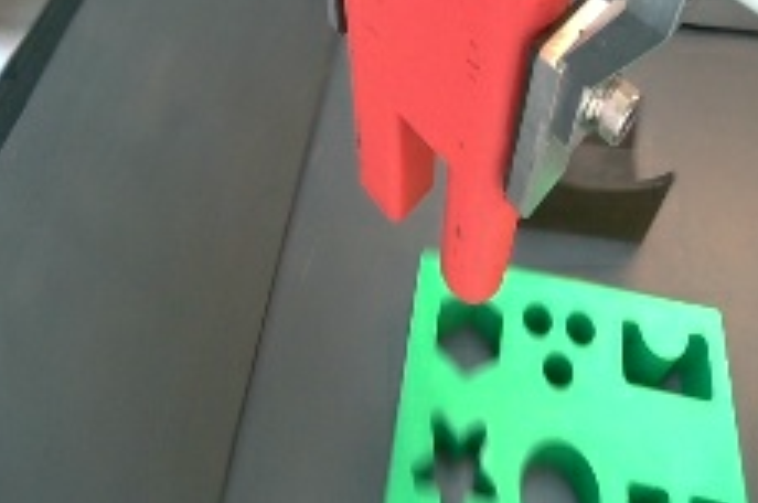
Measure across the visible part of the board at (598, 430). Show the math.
True span ≈ 23.3 cm
Opposite edges: (395, 430), (736, 430)
Span in the image = 736 − 395 = 341 px
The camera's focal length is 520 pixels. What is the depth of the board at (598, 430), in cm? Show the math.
Distance = focal length × true span / span in the image = 520 × 23.3 / 341 = 35.5 cm
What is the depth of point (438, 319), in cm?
40.6
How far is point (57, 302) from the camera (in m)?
0.332
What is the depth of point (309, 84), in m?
0.544
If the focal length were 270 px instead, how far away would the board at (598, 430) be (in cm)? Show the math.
Distance = focal length × true span / span in the image = 270 × 23.3 / 341 = 18.4 cm
